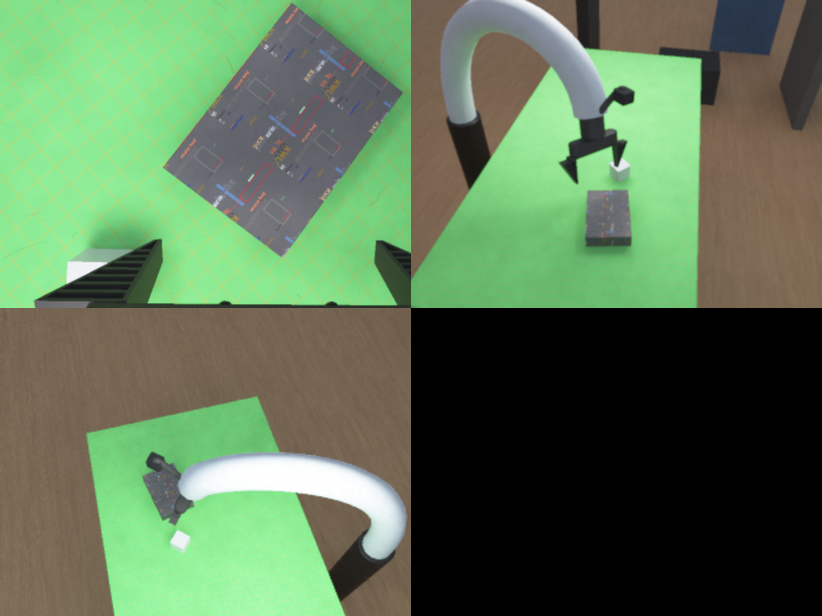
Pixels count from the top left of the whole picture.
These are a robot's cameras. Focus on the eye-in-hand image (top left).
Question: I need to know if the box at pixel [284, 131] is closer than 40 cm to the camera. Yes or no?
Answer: Yes

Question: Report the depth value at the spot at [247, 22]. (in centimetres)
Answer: I'd say 26.3 cm.

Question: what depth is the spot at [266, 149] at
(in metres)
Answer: The depth is 0.230 m.

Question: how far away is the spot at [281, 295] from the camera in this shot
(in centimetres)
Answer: 25.7 cm, roughly.

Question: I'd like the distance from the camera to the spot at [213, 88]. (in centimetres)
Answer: The camera is 26.1 cm from the spot at [213, 88].

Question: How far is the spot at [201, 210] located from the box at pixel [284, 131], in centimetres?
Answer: Around 7.7 cm.

